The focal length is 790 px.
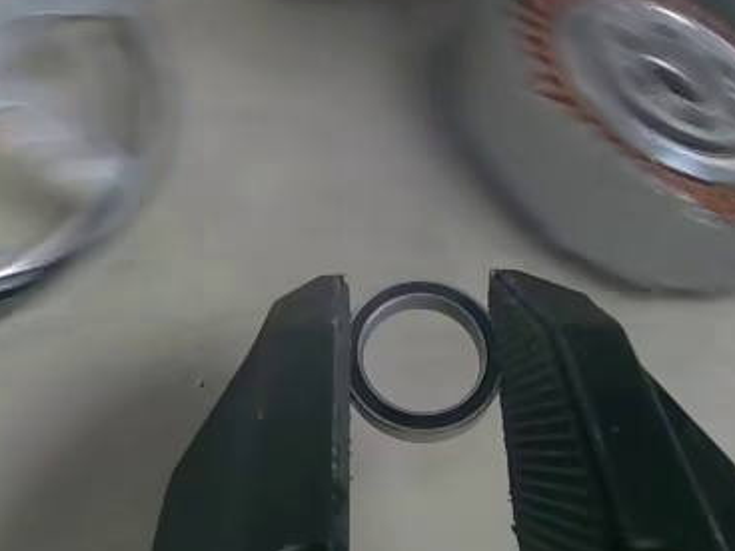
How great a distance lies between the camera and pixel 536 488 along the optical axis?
0.08 metres

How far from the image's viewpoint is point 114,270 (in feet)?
0.48

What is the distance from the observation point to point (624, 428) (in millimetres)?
68

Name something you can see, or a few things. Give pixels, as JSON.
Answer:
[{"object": "small thin dark ring", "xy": [422, 356]}]

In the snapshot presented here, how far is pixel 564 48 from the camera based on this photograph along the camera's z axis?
196mm

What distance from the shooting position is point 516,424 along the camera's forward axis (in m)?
0.09

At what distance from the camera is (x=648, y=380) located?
0.07 metres

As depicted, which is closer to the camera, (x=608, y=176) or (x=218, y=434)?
(x=218, y=434)

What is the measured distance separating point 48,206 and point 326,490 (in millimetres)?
106

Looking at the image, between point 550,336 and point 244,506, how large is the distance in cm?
3.4

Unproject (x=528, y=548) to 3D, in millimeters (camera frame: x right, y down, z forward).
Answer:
(16, 27, 79)

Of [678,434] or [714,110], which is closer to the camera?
[678,434]

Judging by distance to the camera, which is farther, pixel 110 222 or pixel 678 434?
pixel 110 222

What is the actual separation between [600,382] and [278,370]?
0.096 feet

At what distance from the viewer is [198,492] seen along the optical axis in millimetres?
63

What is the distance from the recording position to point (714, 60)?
8.51 inches

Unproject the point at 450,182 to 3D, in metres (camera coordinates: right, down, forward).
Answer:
(0.020, -0.023, 0.192)
